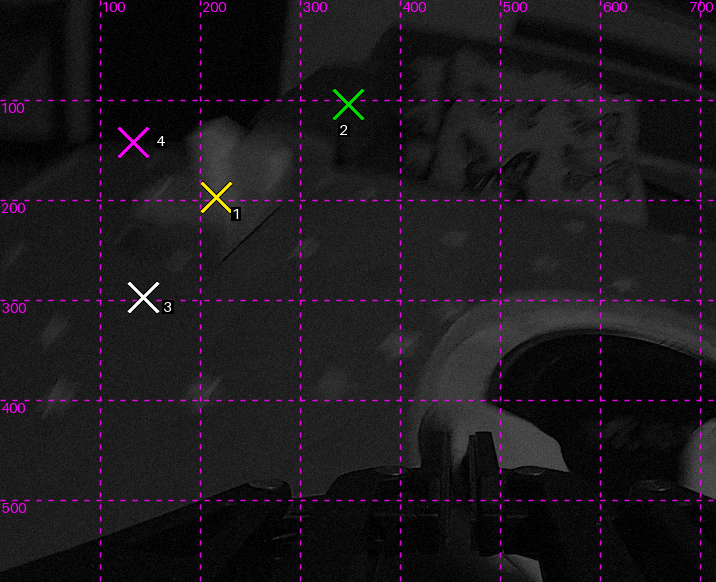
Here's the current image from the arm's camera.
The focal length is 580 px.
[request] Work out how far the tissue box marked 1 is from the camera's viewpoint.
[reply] About 0.418 m
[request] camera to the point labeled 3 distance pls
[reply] About 0.394 m
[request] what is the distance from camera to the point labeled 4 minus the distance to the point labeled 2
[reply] About 0.868 m
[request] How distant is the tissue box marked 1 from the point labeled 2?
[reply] About 1.086 m
